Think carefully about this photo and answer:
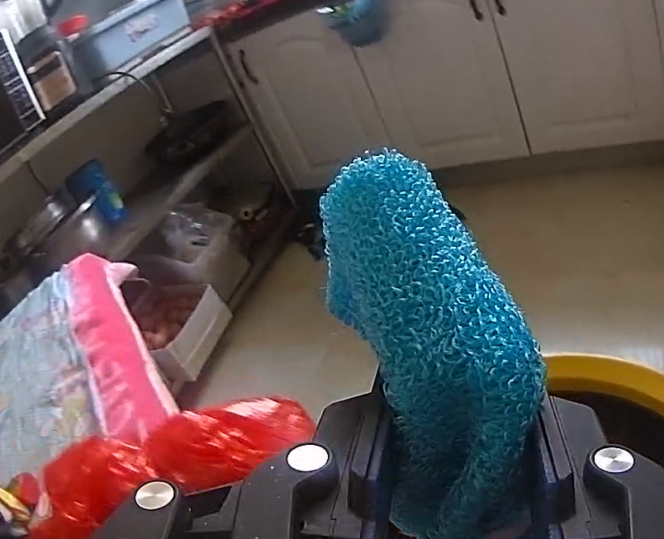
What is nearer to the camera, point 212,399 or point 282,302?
point 212,399

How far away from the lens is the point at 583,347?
90.7 cm

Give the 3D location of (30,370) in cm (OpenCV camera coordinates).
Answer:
(-41.0, 13.5, 58.1)

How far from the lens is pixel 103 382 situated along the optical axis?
47.4 centimetres

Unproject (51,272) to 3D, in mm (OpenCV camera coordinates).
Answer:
(-705, 19, 1120)

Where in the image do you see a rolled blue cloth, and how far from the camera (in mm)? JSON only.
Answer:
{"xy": [440, 322], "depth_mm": 89}

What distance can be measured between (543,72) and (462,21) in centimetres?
24.9

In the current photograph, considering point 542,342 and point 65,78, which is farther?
point 65,78

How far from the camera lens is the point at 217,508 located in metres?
0.08

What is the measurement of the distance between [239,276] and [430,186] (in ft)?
4.74

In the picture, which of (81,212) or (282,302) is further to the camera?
(282,302)

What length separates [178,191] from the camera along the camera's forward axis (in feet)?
4.54

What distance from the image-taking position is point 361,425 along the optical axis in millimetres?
91

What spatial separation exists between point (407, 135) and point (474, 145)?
0.672 ft

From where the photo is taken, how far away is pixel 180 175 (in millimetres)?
1485

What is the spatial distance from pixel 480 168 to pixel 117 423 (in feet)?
4.22

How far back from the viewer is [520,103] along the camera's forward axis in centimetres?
124.0

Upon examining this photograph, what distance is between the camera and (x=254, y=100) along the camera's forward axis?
63.56 inches
